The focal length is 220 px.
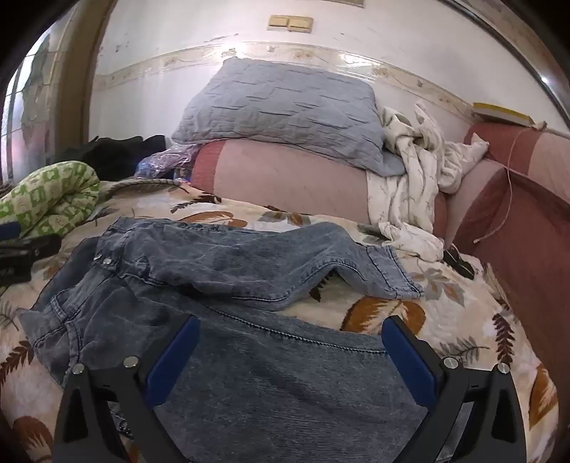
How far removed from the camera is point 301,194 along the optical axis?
0.55 metres

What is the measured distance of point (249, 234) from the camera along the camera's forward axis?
0.41 m

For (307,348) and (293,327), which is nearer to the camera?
(307,348)

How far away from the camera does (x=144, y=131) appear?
754 millimetres

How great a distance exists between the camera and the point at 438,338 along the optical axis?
25.9 cm

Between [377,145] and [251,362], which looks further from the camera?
[377,145]

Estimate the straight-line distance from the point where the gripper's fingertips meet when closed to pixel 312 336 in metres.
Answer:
0.14

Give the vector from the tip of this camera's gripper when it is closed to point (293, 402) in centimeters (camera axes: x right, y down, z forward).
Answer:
(0.3, 10.5, 4.0)

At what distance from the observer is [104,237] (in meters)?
0.29

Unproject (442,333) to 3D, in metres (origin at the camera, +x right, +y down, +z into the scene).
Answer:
(0.244, 0.131, 0.268)

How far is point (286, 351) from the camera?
22.4 cm

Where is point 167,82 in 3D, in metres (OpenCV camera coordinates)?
(-0.538, -0.748, 0.640)

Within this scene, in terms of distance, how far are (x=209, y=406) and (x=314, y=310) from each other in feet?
0.61

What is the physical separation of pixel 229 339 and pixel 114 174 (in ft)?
2.29

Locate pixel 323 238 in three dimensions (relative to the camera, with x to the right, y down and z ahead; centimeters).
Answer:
(5.8, -2.2, 36.1)

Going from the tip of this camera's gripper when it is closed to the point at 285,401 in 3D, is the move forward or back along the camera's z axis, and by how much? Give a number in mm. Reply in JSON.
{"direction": "forward", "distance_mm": 41}

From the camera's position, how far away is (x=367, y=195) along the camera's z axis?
536 mm

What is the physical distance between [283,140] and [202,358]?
0.53 m

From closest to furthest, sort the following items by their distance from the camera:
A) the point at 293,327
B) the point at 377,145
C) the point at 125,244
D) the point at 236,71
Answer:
the point at 293,327, the point at 125,244, the point at 377,145, the point at 236,71

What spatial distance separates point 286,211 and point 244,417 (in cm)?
49.1

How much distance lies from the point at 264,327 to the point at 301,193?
1.279 ft

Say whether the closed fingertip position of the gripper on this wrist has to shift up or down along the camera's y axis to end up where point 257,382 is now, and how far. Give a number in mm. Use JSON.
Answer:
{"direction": "down", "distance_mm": 90}

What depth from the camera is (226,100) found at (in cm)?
48.1

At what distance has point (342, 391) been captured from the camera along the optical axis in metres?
0.18

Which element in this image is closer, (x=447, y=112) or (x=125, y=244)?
(x=125, y=244)

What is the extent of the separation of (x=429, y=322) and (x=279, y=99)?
2.004ft

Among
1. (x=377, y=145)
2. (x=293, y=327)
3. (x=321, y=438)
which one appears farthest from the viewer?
(x=377, y=145)
